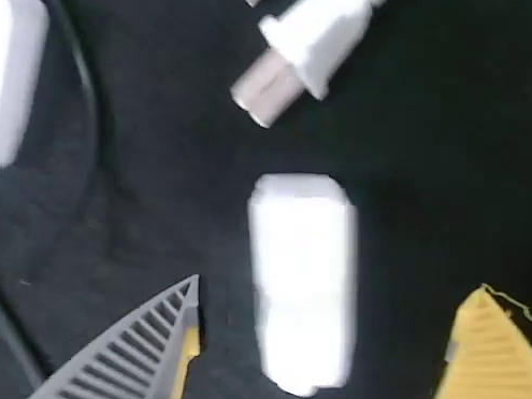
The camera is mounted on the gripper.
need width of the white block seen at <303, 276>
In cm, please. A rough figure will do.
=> 3 centimeters.
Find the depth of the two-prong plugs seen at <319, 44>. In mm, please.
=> 136 millimeters.
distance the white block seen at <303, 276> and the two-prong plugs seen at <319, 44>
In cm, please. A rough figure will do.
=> 7 centimeters.
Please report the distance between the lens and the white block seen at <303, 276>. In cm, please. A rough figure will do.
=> 14 centimeters.
